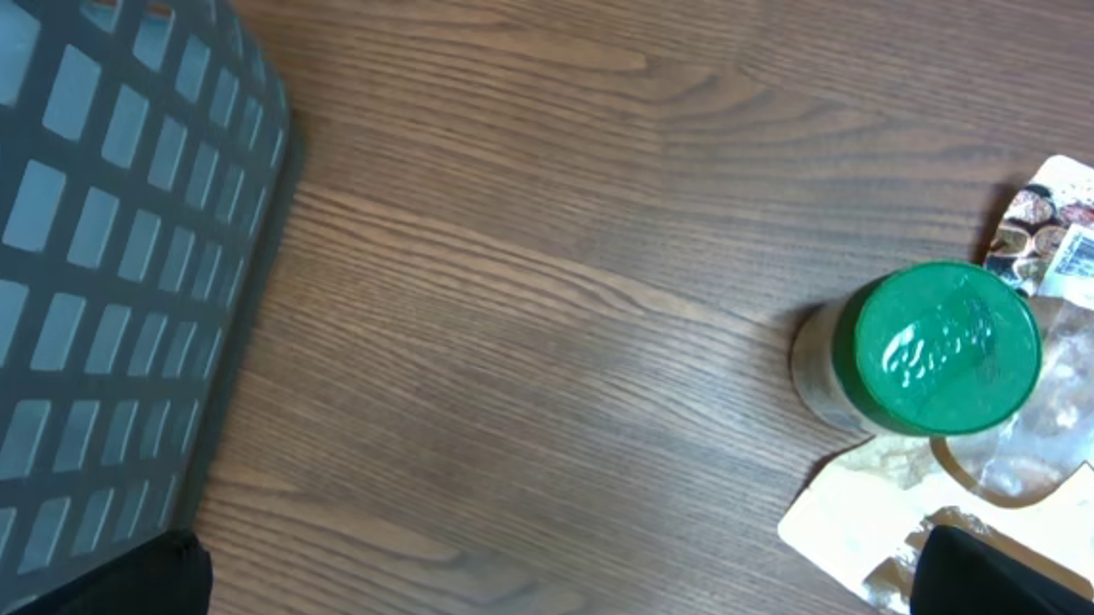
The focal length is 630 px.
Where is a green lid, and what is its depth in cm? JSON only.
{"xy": [935, 341], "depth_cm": 22.6}
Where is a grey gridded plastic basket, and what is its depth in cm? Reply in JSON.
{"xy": [113, 152], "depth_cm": 20.3}
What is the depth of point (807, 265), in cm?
31.8
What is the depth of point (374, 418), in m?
0.333
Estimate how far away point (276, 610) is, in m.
0.327
